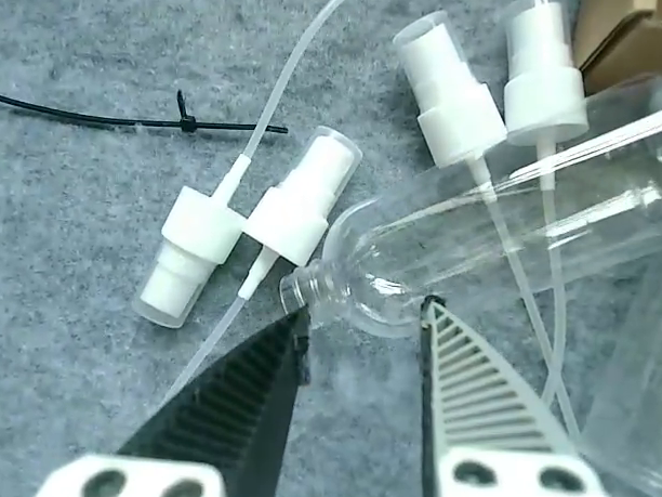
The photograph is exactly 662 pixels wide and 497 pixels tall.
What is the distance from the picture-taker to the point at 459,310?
152 millimetres

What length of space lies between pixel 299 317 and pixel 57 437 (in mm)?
105

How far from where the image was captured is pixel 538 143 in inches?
5.87

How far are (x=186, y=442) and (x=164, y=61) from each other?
139 mm

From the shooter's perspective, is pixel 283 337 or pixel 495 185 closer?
pixel 283 337

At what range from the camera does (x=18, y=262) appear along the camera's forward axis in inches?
6.83

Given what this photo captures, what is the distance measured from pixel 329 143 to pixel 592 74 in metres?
0.08

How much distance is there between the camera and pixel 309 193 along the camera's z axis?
0.501 ft

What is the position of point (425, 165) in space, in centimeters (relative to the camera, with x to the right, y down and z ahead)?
(3.1, -2.8, 16.3)

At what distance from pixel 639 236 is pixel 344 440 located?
10.9 centimetres

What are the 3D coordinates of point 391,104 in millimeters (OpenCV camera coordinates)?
(20, -49, 166)

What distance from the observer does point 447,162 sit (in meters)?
0.15

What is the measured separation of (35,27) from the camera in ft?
0.59

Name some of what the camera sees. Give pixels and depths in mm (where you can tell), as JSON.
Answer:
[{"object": "black cable tie", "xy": [144, 121]}, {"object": "box", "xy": [630, 36], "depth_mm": 126}]

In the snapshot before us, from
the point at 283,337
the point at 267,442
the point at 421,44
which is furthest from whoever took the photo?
the point at 421,44

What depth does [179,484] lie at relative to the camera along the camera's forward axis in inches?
2.92

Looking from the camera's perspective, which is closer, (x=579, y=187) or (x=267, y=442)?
(x=267, y=442)

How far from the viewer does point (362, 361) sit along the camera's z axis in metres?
0.16
